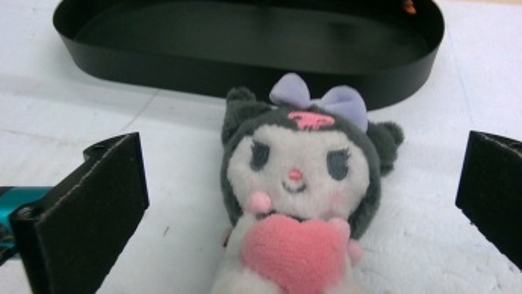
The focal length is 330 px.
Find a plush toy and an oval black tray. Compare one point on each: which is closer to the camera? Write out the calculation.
Plush toy: at (309, 156), depth ≈ 11.4 cm
Oval black tray: at (185, 26), depth ≈ 28.7 cm
Depths: 11.4 < 28.7
Answer: plush toy
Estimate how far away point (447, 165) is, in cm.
17.4
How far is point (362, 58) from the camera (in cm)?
24.4
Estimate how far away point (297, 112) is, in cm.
13.7
